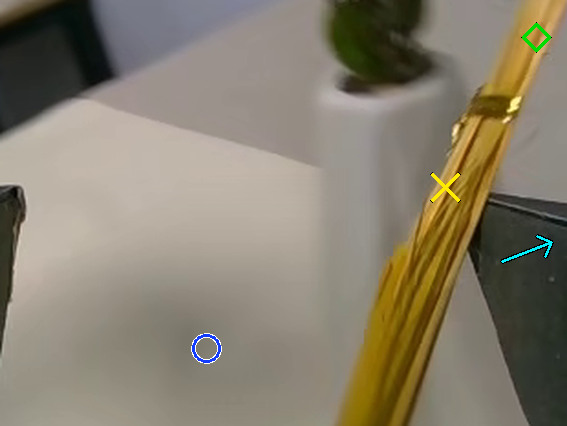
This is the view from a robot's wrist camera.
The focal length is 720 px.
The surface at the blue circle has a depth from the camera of 14.0 in.
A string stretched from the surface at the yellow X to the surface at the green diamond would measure 1.1 in.
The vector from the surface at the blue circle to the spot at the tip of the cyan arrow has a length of 11.2 in.
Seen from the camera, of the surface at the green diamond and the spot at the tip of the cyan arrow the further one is the surface at the green diamond.
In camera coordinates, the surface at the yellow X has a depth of 3.9 in.
